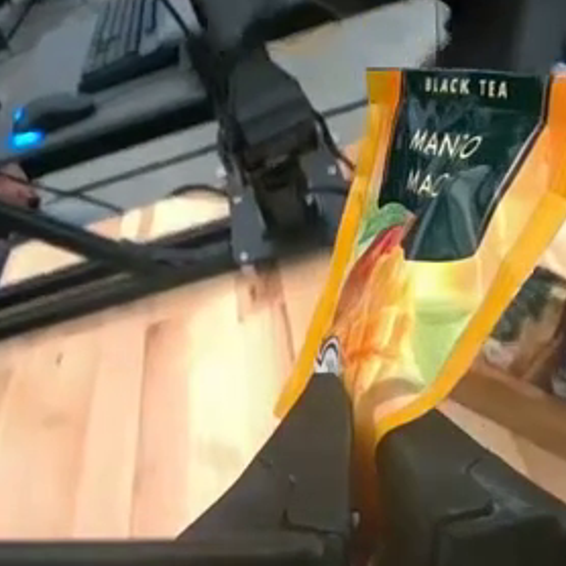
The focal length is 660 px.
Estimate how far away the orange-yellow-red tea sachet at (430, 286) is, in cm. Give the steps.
Real size ≈ 7.2 cm
Endpoints: (363, 536), (489, 72)
Size in pixels = √((489 - 363)² + (536 - 72)²) = 481 px
Distance = focal length × real size / size in pixels = 660 × 7.2 / 481 = 9.9 cm
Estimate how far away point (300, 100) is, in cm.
57.9
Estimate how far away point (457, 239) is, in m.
0.102
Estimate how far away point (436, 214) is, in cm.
10.6
